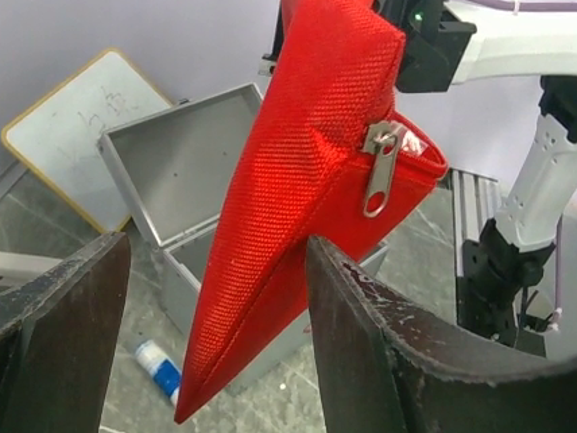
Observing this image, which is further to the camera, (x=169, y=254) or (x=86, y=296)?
(x=169, y=254)

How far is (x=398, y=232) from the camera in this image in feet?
2.97

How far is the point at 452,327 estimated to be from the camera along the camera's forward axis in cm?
9.4

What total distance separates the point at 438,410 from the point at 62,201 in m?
0.81

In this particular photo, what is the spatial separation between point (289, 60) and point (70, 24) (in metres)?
0.82

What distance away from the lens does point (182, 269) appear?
2.018 ft

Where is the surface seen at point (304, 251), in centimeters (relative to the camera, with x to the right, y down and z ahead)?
(0.4, 1.0, 15.7)

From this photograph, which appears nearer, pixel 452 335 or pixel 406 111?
pixel 452 335

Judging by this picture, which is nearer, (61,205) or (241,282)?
(241,282)

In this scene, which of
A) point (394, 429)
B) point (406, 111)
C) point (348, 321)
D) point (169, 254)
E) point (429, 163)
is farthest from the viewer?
point (406, 111)

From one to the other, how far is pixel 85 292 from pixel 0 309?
0.02m

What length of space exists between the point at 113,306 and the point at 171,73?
3.154 feet

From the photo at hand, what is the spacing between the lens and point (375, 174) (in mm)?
146

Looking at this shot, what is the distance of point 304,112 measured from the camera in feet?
0.48

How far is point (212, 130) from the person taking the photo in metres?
0.74

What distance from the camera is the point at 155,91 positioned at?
90.3 cm

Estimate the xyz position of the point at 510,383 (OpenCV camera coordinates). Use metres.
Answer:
(0.020, 0.015, 0.052)

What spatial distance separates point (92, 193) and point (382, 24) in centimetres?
67.5

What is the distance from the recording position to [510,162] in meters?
1.02

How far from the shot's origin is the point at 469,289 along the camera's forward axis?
83.2 cm

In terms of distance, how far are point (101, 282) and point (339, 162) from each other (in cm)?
6.7

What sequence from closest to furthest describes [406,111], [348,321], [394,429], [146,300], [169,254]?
[394,429]
[348,321]
[169,254]
[146,300]
[406,111]

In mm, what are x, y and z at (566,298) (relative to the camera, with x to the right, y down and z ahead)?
(435, 128, 878)
